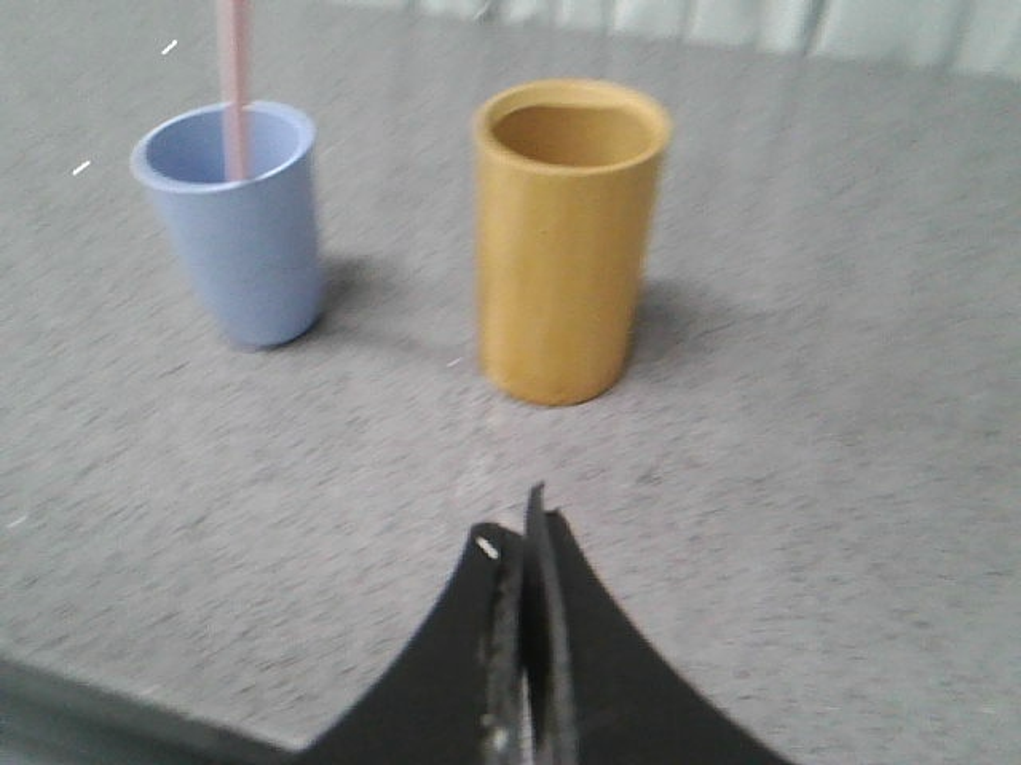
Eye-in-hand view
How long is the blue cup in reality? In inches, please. 4.7
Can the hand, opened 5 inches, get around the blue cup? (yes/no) yes
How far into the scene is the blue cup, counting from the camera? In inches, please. 14.3
